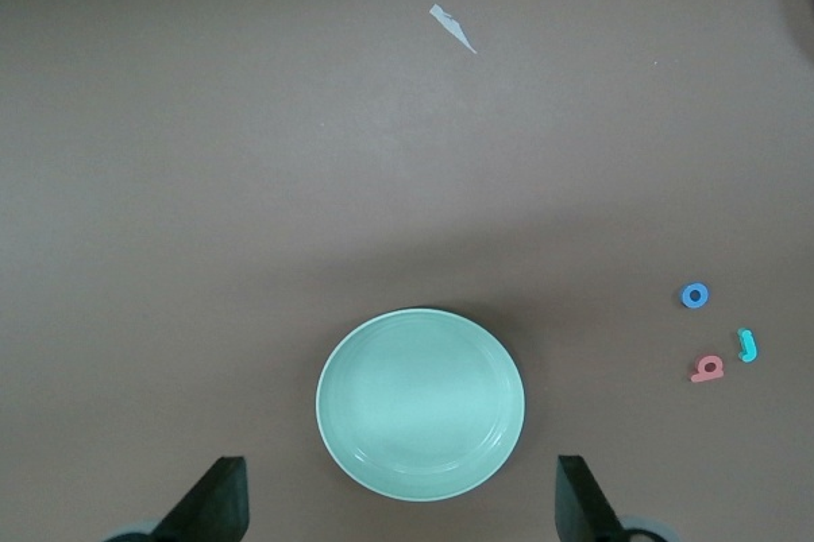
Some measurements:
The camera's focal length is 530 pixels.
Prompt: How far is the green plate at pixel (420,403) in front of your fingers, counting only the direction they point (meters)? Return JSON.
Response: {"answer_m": 0.345}

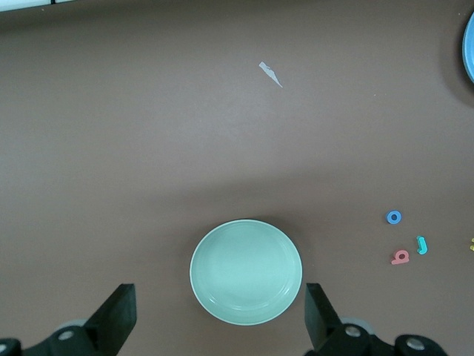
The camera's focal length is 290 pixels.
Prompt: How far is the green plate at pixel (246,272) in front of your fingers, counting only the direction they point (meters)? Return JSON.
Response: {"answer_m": 0.350}

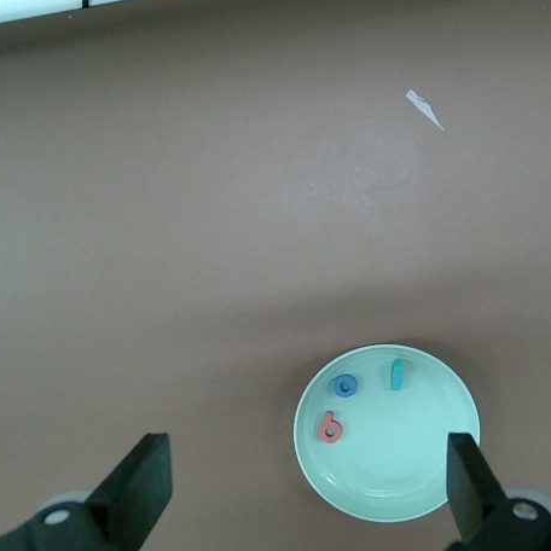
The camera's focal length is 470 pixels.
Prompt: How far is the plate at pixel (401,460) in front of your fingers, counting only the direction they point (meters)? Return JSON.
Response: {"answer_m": 0.339}

